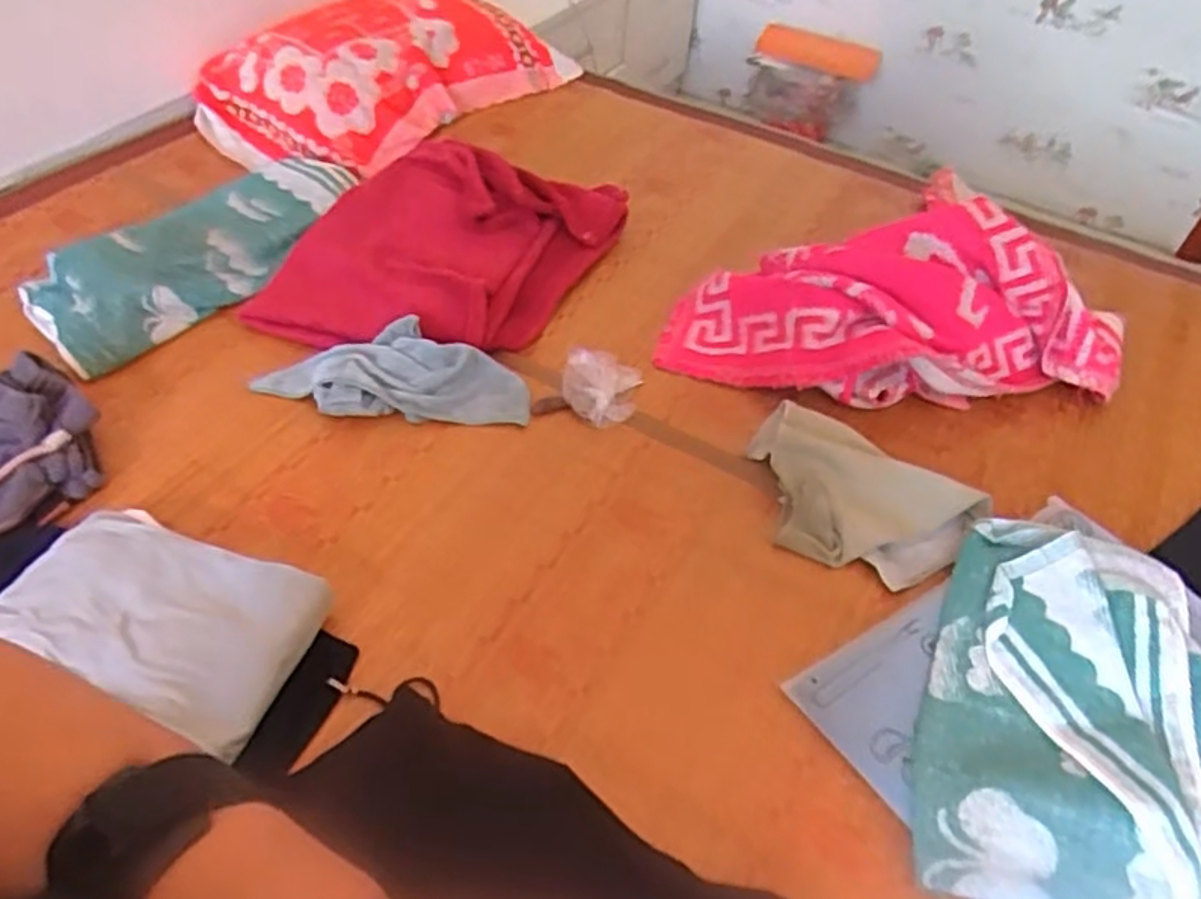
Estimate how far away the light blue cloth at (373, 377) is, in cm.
98.0
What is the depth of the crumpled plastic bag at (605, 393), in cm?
100.4
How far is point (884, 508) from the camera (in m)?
0.874
